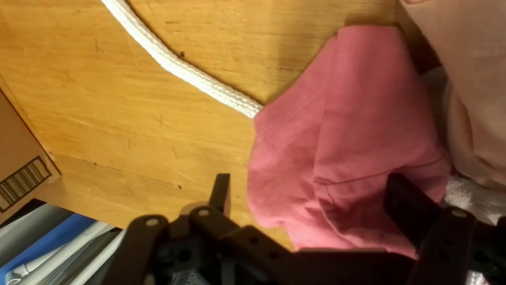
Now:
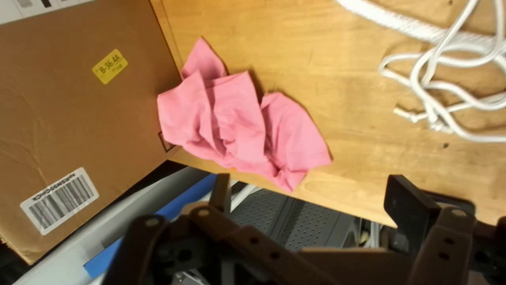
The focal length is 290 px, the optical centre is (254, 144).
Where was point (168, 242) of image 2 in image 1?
on the gripper
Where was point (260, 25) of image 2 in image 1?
[98, 75]
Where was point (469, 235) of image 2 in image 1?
on the gripper
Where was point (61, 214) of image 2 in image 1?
out of view
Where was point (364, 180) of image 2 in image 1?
hidden
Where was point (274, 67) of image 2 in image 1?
[125, 122]
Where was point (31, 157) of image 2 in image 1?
out of view
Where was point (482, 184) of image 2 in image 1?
hidden
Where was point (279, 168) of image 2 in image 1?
hidden
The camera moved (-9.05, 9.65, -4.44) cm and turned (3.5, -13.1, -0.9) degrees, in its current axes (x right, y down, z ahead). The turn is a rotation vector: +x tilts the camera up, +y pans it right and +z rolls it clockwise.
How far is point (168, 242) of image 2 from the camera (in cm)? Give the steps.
Same point in image 1: it moves with the camera, so can't triangulate
Depth ≈ 10.5 cm
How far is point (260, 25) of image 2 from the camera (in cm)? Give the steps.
Same point in image 1: (98, 75)
Lens distortion: small
Corrected for the turn = (98, 75) rotated by (-3.5, 13.1, 0.9) degrees = (177, 97)
Disparity in x = 177 − 260 = -83 px
Pixels from centre = 177 − 254 = -77 px
Depth = (focal length × move right − pixels from centre × move ahead) ÷ disparity = (290 × (-9.05) − (-77) × (-4.44)) ÷ (-83) = (-2624.5 − 341.88) ÷ (-83) = -2966.38 ÷ (-83) = 35.7 cm
